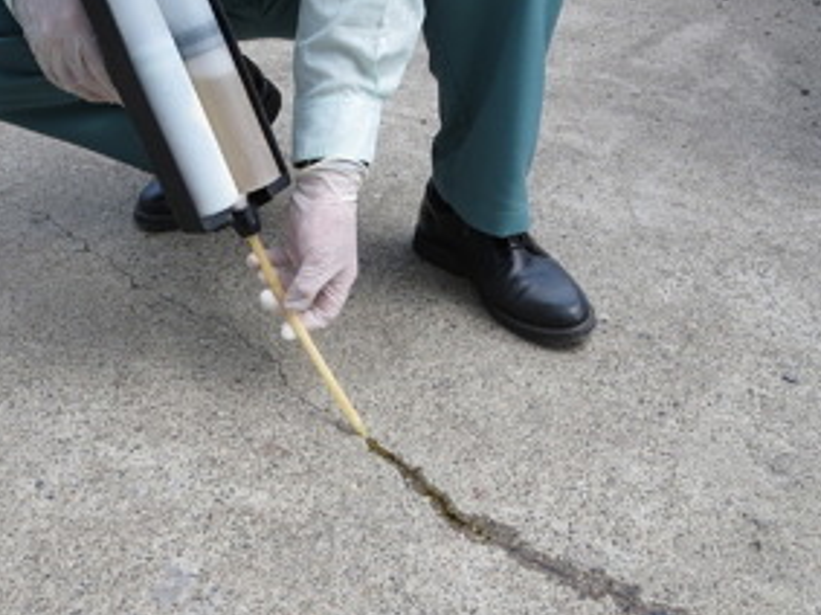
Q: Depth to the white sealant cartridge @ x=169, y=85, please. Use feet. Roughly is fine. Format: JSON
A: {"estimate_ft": 4}
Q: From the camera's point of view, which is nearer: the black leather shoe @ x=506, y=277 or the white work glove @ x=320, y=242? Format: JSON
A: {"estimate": "white work glove"}
